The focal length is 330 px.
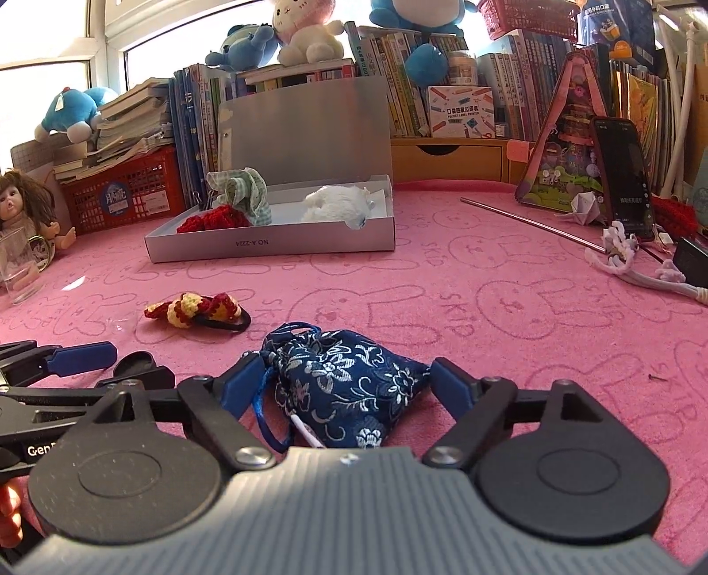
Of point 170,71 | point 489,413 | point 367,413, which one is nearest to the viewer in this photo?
point 489,413

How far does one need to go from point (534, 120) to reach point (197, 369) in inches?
25.51

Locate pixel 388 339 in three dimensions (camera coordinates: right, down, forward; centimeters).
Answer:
(2.4, 3.6, 20.6)

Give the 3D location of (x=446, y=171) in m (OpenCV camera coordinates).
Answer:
(0.166, -0.192, 0.537)

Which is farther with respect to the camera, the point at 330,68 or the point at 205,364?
the point at 330,68

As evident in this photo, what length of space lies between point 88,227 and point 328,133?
628 mm

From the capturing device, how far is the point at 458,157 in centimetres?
52.5

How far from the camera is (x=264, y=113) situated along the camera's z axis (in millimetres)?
524

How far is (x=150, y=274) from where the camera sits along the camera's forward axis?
1.083 feet

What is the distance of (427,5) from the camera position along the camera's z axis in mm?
450

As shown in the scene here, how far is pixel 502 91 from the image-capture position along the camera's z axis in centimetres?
47.5

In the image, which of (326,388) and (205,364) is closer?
(326,388)

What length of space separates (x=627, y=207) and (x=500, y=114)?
295mm

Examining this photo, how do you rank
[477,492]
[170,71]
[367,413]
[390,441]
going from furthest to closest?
[170,71]
[390,441]
[367,413]
[477,492]

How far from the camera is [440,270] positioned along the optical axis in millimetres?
283

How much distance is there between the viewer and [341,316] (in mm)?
234

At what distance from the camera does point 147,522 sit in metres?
0.033

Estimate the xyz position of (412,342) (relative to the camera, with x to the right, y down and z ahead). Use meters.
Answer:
(0.039, 0.038, 0.202)

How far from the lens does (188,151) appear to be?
55.0cm

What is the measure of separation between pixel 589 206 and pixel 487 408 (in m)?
0.399

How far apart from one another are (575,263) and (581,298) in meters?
0.069

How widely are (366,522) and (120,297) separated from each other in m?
0.350
